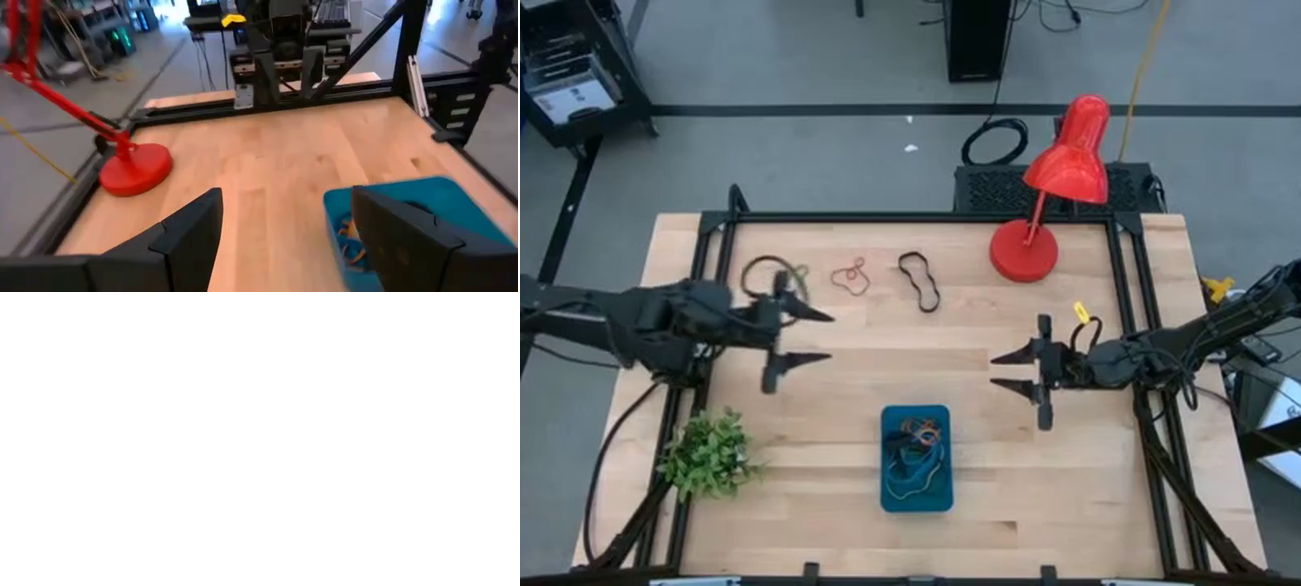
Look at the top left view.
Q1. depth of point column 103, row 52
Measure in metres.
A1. 4.163 metres

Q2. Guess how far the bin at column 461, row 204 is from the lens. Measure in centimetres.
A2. 33.7 centimetres

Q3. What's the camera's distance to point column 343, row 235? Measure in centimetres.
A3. 36.6 centimetres

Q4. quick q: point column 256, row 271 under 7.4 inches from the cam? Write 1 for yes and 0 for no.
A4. 0

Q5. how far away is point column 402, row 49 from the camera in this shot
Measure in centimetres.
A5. 63.8 centimetres

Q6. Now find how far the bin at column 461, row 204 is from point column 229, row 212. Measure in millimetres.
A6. 334 millimetres

